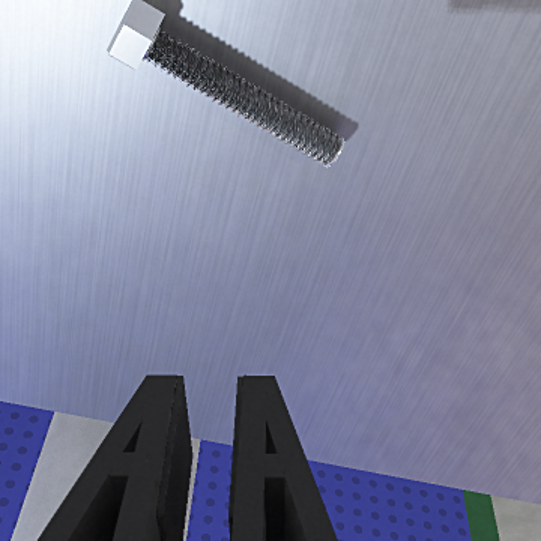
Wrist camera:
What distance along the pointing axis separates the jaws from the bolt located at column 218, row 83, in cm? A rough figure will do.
11cm.
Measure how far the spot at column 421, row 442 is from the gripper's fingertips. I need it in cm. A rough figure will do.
22cm.
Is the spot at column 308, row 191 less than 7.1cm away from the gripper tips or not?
No.
